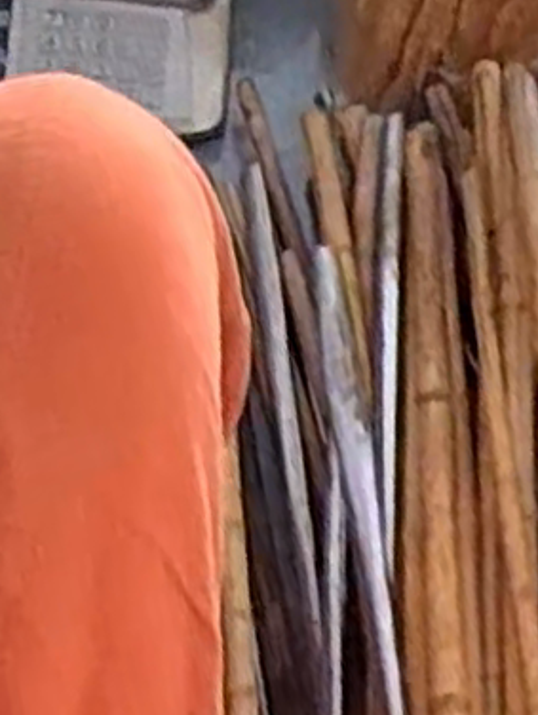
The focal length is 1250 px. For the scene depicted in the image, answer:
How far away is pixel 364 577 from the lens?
76.0cm

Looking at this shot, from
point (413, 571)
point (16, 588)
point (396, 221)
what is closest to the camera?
point (16, 588)

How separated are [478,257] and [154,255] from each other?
18.43 inches

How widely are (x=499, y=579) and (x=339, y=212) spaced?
32.6 cm

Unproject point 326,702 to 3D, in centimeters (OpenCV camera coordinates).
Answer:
(3.3, 20.2, 75.1)

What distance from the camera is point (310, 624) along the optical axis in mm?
780

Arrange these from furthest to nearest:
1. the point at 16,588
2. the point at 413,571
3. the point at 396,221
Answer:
the point at 396,221
the point at 413,571
the point at 16,588

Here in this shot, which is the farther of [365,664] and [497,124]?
[497,124]

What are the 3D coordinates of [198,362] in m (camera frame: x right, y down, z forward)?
(-0.022, 0.001, 0.399)

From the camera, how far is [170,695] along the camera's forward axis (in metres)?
0.401

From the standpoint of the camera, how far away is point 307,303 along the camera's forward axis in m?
0.862

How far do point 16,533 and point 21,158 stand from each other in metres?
0.118

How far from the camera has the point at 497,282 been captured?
79.5cm

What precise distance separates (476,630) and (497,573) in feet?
0.117

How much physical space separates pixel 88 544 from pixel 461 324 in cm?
48.2

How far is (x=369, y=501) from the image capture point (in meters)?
0.768

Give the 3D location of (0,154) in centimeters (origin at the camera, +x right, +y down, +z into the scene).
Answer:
(-8.6, -6.5, 39.7)

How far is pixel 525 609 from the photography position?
0.693 meters

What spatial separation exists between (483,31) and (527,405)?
339mm

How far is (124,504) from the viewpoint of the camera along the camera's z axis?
377 mm

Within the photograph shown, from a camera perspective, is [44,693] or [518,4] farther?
[518,4]

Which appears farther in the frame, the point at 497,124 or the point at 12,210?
the point at 497,124

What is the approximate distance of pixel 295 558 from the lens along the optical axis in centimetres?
81.1
